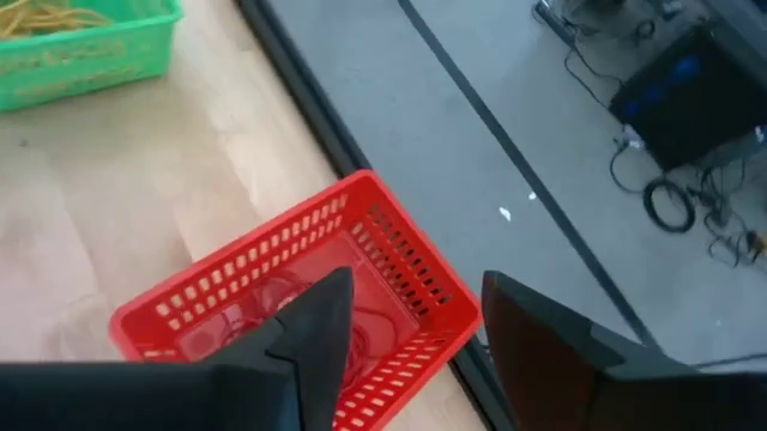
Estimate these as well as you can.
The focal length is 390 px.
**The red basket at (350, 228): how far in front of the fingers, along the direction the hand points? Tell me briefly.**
Still 5.9 in.

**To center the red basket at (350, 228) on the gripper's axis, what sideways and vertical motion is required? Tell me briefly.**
Move the gripper 1.4 in left and 1.7 in down.

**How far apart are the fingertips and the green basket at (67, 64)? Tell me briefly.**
roughly 9.8 in

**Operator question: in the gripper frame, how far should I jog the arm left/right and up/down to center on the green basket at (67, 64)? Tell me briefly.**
The gripper should go 7.6 in left and 2.4 in up.

